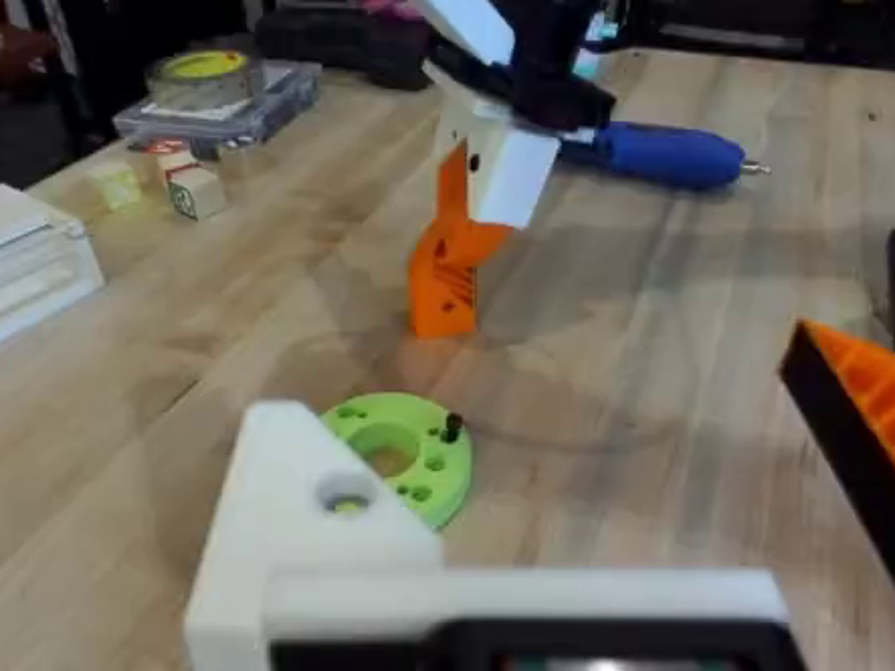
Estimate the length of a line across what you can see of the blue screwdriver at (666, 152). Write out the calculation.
True span ≈ 4.5 cm
Endpoints: (661, 184), (670, 128)
Apparent span = √((670 − 661)² + (184 − 128)²) = 57 px
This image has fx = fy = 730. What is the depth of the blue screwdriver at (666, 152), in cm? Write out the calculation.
Depth = focal length × true span / apparent span = 730 × 4.5 / 57 = 57.6 cm
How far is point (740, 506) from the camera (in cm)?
35.5
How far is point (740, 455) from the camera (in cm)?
38.1
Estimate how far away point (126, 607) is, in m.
0.32
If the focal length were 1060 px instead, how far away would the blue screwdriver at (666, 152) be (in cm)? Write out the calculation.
Depth = focal length × true span / apparent span = 1060 × 4.5 / 57 = 83.7 cm
